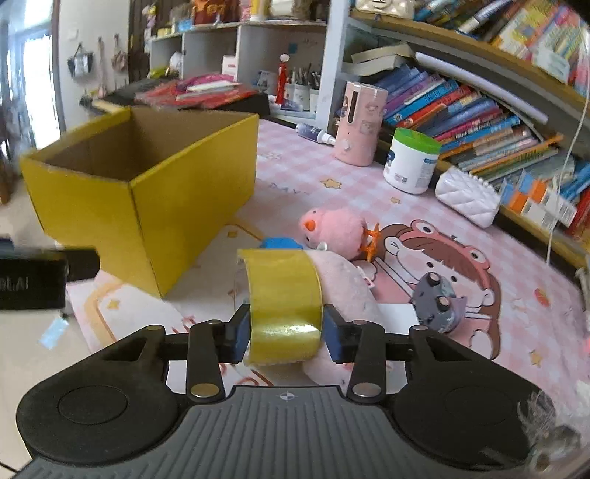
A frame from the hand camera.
Which one is deeper in the image, the surface at (397, 126) or the surface at (213, 80)?
The surface at (213, 80) is farther.

Of the surface at (276, 20) and the surface at (289, 268), is the latter farther from the camera?
no

how far is the surface at (276, 20) from the surface at (187, 313) in real life
Somewhere around 0.831 meters.

Can you measure the surface at (262, 192) to the surface at (213, 80)?
approx 0.666 meters

the camera and the surface at (187, 313) less than 0.094 meters apart?
no

camera to the surface at (142, 108) distance pls
About 0.358 meters.

